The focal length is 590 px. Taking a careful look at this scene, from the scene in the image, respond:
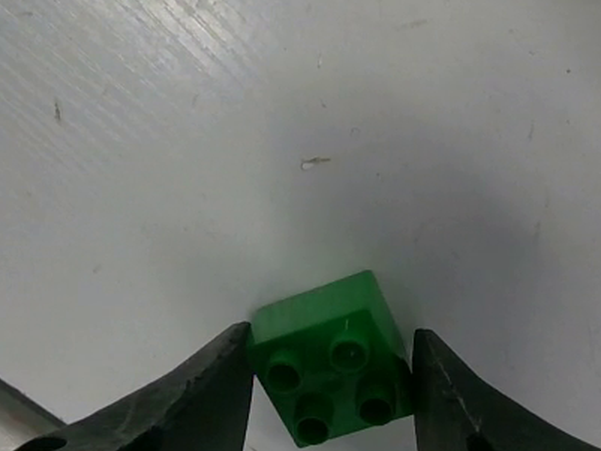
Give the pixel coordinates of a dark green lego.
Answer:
(330, 361)

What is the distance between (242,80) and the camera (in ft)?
0.43

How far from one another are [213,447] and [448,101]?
86 mm

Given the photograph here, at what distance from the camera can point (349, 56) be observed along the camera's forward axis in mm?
127

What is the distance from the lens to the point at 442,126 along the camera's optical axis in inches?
5.12

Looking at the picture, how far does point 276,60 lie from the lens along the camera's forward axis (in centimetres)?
12.9

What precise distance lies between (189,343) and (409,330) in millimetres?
59

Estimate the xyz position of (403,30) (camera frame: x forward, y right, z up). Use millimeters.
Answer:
(124, 22, 40)

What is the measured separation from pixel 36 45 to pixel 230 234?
58mm

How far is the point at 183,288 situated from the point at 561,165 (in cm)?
9.7

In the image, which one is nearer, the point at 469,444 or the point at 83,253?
the point at 469,444

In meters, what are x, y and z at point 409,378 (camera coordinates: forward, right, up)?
(0.140, 0.027, -0.037)

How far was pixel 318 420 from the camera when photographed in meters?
0.14

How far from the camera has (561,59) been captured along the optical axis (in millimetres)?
122

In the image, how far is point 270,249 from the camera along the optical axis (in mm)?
147

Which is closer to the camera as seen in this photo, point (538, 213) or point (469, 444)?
point (469, 444)

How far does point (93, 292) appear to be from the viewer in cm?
15.7
